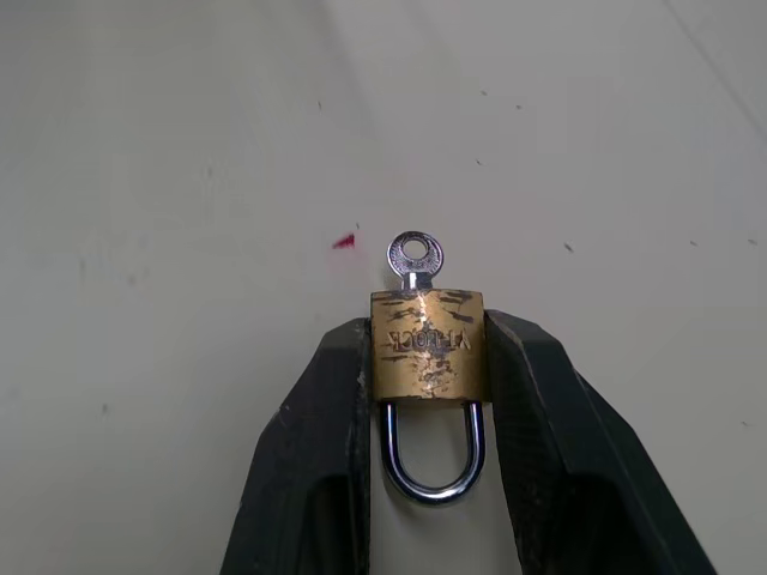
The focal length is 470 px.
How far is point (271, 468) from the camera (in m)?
0.06
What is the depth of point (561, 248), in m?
0.14
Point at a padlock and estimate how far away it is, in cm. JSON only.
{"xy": [427, 328], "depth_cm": 9.2}
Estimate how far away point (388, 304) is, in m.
0.10
